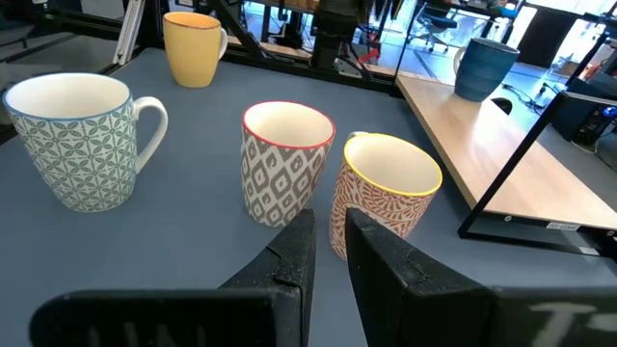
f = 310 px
How much distance lies between the point at (147,254) and the yellow-rimmed patterned mug @ (385,197), point to point, in centimeters?
20.2 centimetres
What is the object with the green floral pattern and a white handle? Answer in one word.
Mug
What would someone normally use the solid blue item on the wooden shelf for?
It is normally used for drinking beverages such as coffee or tea.
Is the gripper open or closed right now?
The gripper is slightly open, with a narrow gap between its fingers.
Say how far the point at (565,188) is from the red-rimmed patterned mug @ (284,159). Measure in centimeters.
39.4 centimetres
